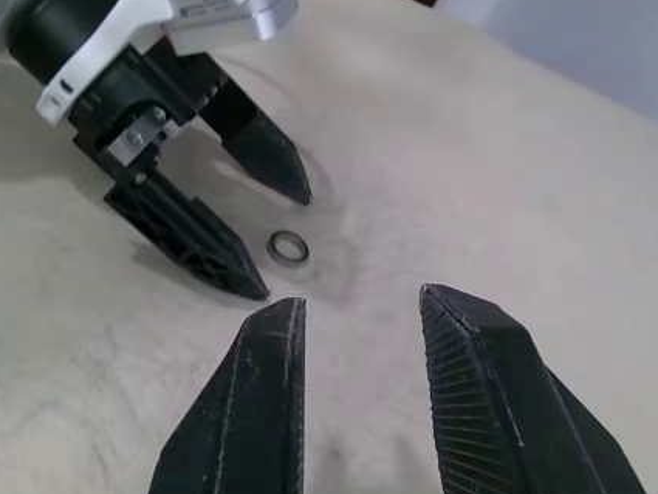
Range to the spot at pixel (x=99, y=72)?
21.8 centimeters from the camera.
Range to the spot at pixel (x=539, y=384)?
7.0 centimeters from the camera.
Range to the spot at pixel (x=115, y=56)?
21.7 centimeters from the camera.
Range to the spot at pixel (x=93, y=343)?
21.1 centimeters from the camera.
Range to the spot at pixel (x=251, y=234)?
28.1 centimeters from the camera.
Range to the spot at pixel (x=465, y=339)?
7.8 centimeters from the camera.
